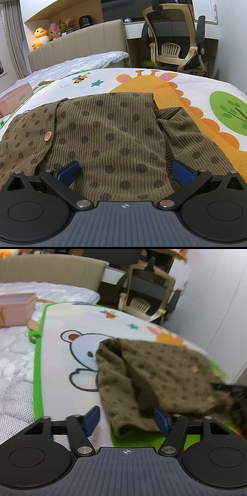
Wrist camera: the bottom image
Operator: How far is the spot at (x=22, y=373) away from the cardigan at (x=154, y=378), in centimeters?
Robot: 22.2
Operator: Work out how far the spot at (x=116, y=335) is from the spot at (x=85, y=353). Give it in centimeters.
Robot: 15.5
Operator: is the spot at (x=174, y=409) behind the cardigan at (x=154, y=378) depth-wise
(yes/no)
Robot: No
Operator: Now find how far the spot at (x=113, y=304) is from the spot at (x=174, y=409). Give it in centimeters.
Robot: 158.4
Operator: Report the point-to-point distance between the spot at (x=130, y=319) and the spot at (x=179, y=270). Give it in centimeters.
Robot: 144.2
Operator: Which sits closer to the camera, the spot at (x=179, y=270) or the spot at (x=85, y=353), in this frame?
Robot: spot at (x=85, y=353)
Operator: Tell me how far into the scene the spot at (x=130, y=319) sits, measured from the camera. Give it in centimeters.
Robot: 57.2
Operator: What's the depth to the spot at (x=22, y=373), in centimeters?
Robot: 19.7
